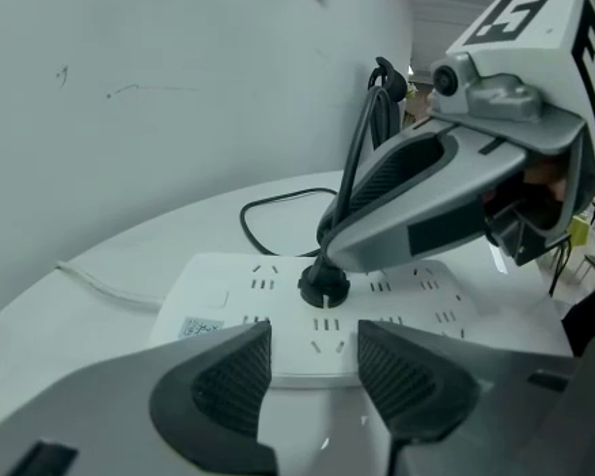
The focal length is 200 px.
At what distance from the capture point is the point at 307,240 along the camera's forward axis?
0.250m

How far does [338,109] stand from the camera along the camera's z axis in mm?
657

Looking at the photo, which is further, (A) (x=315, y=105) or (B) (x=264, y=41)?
(A) (x=315, y=105)

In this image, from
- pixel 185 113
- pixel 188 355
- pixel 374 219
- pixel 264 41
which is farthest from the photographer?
pixel 264 41

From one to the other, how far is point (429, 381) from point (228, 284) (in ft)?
0.381

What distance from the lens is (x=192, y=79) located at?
0.255m

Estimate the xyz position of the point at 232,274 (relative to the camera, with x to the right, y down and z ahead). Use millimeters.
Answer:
(-43, 24, 134)

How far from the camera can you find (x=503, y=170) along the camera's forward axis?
0.056 metres

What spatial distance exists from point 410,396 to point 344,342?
2.53 inches

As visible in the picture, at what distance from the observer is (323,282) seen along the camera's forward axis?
0.127m

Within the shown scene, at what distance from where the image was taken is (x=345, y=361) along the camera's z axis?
0.119m

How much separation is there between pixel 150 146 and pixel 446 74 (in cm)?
35.0

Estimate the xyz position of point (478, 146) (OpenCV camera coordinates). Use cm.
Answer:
(8.7, -4.3, 7.1)

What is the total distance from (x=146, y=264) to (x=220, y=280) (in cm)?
13.6

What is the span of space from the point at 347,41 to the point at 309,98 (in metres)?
0.346

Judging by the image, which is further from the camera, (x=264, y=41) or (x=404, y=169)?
(x=264, y=41)

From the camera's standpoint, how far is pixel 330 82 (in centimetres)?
55.8

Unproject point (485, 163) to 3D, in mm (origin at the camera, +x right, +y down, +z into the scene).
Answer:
(80, -30, 63)

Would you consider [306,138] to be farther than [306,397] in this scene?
Yes

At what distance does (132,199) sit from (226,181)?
0.580 ft

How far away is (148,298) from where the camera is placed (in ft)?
0.547

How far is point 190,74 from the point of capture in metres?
0.248

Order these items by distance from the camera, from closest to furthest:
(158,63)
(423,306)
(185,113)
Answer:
(423,306)
(158,63)
(185,113)
